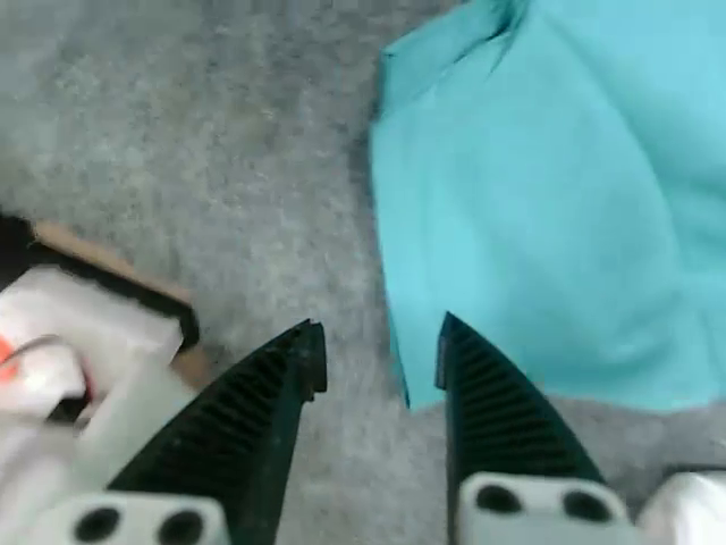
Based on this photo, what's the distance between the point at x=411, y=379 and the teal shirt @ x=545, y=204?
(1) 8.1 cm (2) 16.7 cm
1
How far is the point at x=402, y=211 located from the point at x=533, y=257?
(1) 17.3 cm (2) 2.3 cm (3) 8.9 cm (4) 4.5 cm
4
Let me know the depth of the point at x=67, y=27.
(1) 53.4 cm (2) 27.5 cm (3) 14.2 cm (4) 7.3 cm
3
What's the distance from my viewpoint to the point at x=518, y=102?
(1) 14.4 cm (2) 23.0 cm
1
